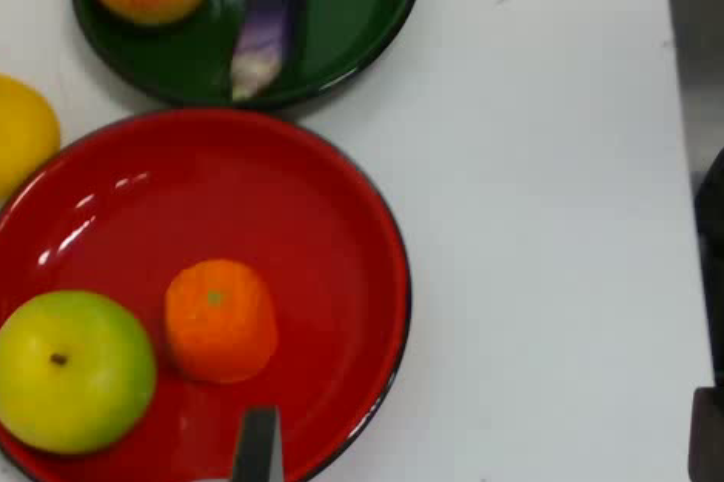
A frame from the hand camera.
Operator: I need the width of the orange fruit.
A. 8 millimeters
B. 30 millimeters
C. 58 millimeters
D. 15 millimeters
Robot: C.
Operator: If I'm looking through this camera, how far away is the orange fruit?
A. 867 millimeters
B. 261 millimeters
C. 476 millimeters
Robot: C.
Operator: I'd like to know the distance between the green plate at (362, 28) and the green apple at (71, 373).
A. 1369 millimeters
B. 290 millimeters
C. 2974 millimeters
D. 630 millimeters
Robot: B.
